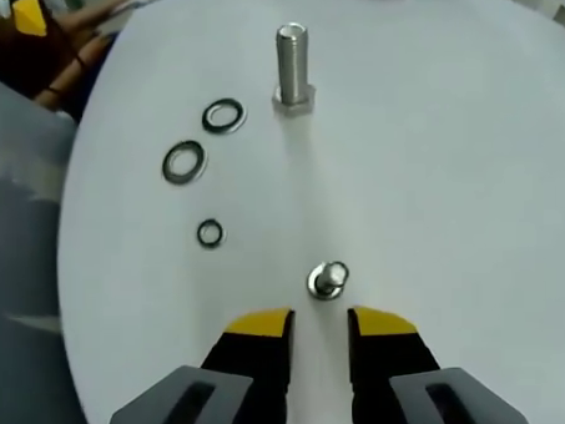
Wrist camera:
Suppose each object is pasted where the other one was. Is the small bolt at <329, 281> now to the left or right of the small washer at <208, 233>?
left

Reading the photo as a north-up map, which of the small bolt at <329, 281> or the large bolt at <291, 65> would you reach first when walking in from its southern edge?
the small bolt

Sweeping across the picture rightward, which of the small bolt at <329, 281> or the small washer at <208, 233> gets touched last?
the small bolt

